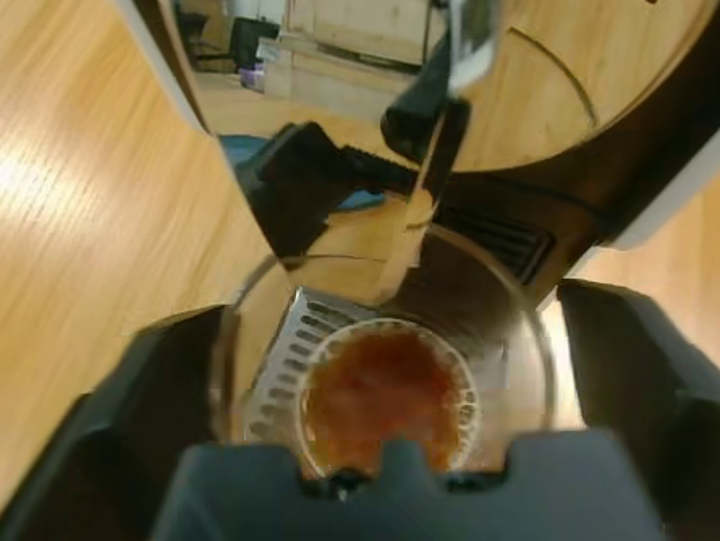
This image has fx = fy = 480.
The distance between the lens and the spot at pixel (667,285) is 214 mm.
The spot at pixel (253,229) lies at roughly 237 mm from the camera.
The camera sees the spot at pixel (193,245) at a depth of 235 mm.
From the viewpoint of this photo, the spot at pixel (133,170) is 253 mm away.
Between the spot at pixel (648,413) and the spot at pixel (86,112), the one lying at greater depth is the spot at pixel (86,112).
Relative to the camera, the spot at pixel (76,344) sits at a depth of 218 mm.
